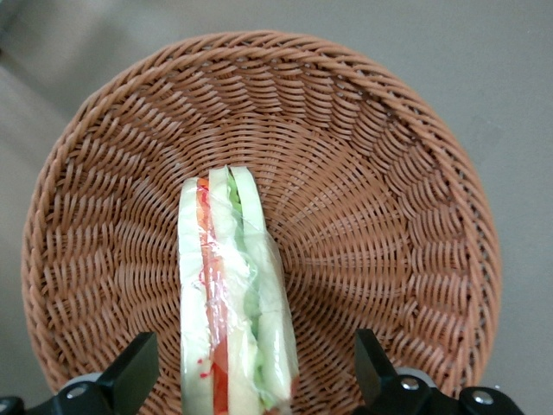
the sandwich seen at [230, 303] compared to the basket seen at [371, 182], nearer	sandwich
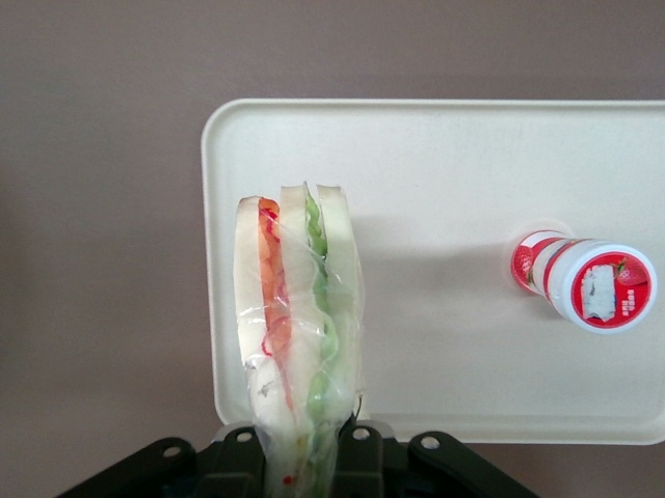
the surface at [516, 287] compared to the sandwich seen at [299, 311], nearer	sandwich seen at [299, 311]
